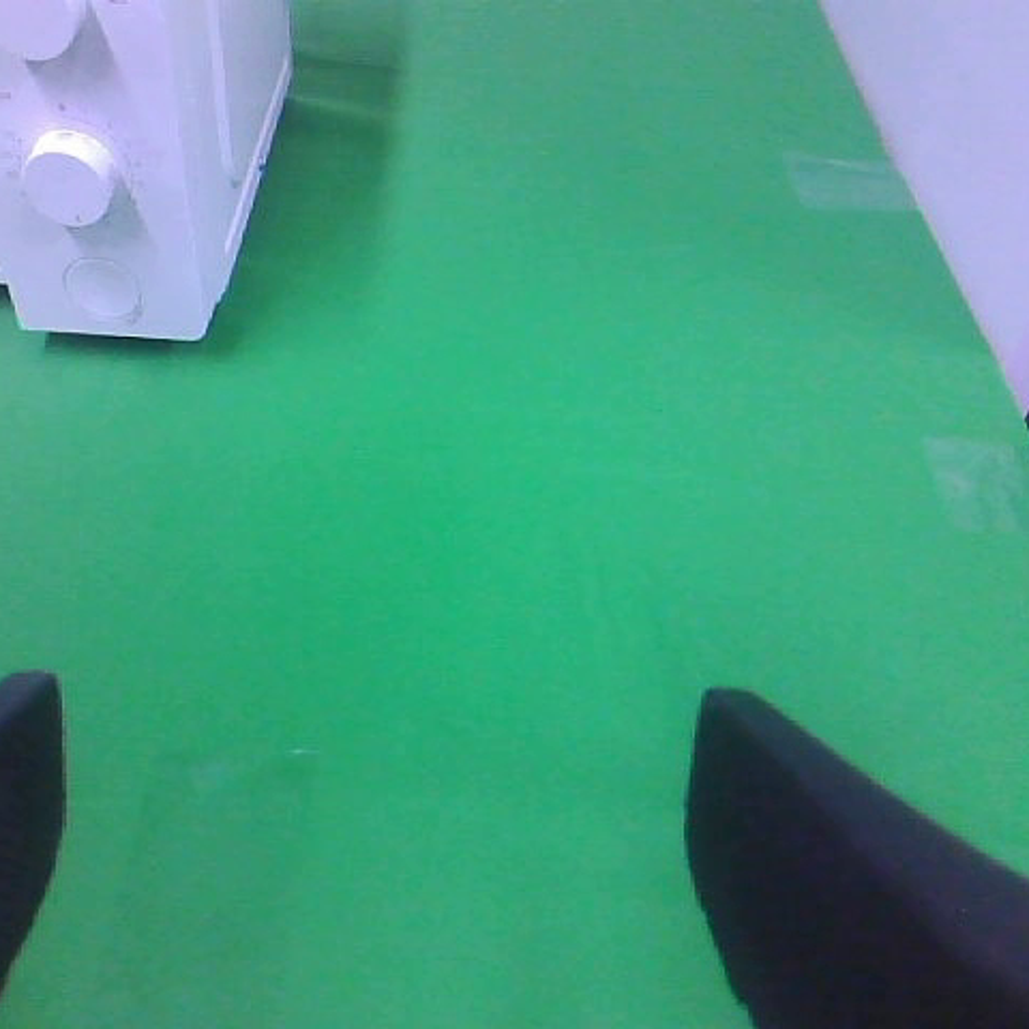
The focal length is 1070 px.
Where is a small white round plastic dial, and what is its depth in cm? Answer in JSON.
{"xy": [71, 176], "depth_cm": 43.8}
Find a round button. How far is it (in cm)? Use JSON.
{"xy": [103, 288], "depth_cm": 49.3}
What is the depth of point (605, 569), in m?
0.443
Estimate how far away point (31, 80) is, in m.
0.424
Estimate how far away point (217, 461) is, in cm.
47.9
